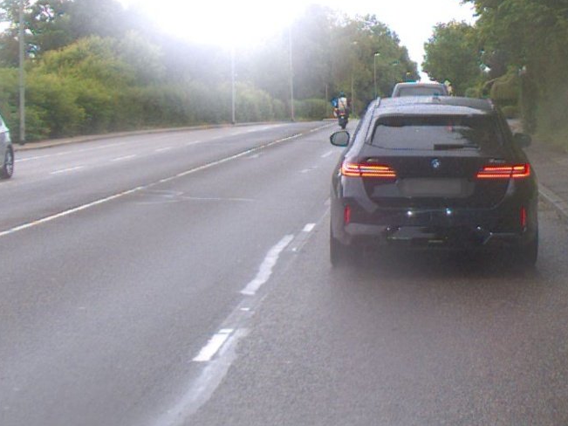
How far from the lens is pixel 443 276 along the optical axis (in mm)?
11741

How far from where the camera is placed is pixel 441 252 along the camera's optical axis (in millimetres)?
11641

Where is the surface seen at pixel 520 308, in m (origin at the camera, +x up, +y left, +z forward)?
(-0.76, -1.94, 11.55)

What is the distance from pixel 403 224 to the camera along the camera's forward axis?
1164 cm

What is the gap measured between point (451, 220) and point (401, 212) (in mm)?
415

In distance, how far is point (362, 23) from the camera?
11.6 meters

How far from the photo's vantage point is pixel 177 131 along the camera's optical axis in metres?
78.2

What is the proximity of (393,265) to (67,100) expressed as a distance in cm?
5034

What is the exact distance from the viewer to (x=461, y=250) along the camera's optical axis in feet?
38.3

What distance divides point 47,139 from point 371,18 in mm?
47777

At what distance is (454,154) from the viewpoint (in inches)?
461

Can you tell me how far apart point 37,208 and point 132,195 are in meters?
2.41

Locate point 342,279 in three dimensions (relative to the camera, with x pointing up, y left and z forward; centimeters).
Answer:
(-53, -49, 1171)

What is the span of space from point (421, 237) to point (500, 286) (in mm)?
757

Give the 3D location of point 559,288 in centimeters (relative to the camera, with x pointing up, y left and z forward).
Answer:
(-60, -225, 1141)

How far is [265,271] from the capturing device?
1176cm

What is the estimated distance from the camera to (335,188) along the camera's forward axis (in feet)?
38.5
